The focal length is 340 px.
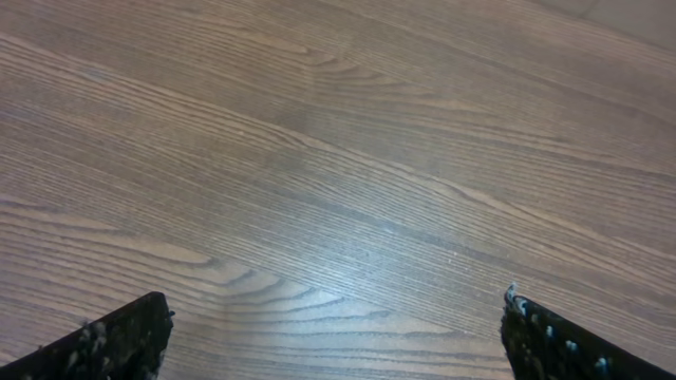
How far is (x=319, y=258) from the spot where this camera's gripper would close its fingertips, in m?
0.26

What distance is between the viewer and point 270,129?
0.39 metres

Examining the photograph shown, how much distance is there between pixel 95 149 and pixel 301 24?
289 mm

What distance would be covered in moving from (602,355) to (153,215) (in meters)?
0.36

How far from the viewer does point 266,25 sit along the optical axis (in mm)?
445

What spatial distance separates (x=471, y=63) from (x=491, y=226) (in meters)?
0.24

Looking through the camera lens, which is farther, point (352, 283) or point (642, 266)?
point (642, 266)

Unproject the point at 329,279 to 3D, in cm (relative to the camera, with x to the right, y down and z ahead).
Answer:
(-1.0, 9.0, 34.6)

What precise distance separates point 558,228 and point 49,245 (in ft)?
1.78

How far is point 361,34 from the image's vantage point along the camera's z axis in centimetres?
46.8

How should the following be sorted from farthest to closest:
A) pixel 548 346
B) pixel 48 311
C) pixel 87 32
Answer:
1. pixel 87 32
2. pixel 48 311
3. pixel 548 346

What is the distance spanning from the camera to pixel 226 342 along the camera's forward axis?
1.022ft

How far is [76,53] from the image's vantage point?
38.5cm

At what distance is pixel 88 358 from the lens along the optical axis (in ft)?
0.21

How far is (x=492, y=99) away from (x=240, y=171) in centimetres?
34.7

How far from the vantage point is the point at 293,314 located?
0.33 metres

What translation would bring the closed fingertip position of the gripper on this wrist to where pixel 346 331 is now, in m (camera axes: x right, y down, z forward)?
(0.009, 0.104, 0.237)

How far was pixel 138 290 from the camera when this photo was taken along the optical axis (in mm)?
313

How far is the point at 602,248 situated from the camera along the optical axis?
0.41 m

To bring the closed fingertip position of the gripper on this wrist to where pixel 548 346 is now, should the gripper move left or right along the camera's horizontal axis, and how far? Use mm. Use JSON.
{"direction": "right", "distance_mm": 47}

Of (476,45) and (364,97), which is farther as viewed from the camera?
(476,45)

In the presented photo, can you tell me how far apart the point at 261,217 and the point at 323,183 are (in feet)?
0.25

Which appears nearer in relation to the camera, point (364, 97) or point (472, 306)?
point (472, 306)

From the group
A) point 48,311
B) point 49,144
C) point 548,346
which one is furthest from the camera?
point 49,144

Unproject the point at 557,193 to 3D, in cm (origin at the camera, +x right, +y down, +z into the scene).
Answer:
(27.6, 0.4, 43.2)

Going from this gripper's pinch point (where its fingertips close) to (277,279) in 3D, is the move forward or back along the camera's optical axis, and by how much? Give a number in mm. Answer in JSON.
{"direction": "forward", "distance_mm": 243}

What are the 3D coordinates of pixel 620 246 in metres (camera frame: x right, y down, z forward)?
(0.348, 0.069, 0.420)
